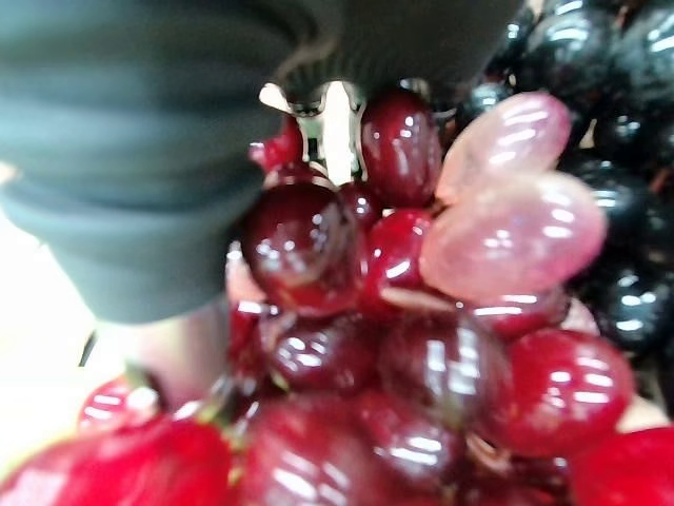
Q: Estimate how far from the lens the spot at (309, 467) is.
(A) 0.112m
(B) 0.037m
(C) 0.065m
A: C
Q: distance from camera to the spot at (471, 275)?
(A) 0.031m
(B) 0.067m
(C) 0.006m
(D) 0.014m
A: B
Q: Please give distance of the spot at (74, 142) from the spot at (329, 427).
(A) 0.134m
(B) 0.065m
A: B
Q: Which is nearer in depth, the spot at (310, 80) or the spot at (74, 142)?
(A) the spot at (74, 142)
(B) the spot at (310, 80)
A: A
